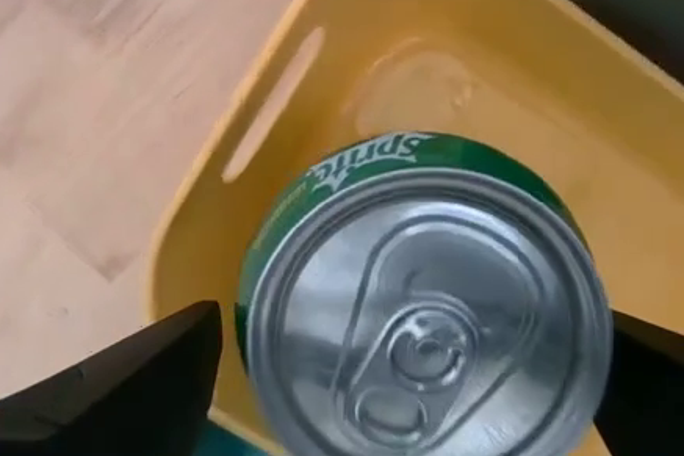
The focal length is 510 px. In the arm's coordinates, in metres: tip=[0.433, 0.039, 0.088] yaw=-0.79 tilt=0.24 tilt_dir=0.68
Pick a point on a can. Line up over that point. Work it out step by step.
Can: at (424, 312)
Where the gripper would land: (394, 326)
Offset right in the picture ≈ 0.002 m
Offset up in the picture ≈ 0.011 m
Picture right, in the arm's axes = (cos(yaw), sin(yaw)) = (cos(-0.79), sin(-0.79)) = (0.704, -0.710)
Picture up, in the arm's axes = (-sin(yaw), cos(yaw)) = (0.710, 0.704)
Move = offset right · picture right + offset up · picture up = 0.002 · (0.704, -0.710) + 0.011 · (0.710, 0.704) = (0.009, 0.006) m
Goal = tip + move = (0.433, 0.039) + (0.009, 0.006) = (0.442, 0.045) m
Distance to move = √(0.009² + 0.006²) = 0.011 m
Lined up before the move (within 0.02 m)? 0.011 < 0.02, so yes
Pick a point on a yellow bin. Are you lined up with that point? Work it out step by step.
Yellow bin: at (428, 39)
Where the gripper would land: (394, 326)
Offset right in the picture ≈ 0.022 m
Offset up in the picture ≈ 0.084 m
Picture right, in the arm's axes = (cos(yaw), sin(yaw)) = (cos(-0.79), sin(-0.79)) = (0.704, -0.710)
Picture up, in the arm's axes = (-sin(yaw), cos(yaw)) = (0.710, 0.704)
Move = offset right · picture right + offset up · picture up = 0.022 · (0.704, -0.710) + 0.084 · (0.710, 0.704) = (0.075, 0.044) m
Goal = tip + move = (0.433, 0.039) + (0.075, 0.044) = (0.508, 0.083) m
Distance to move = √(0.075² + 0.044²) = 0.087 m
Lined up (within 0.02 m)? 0.087 ≥ 0.02, so no
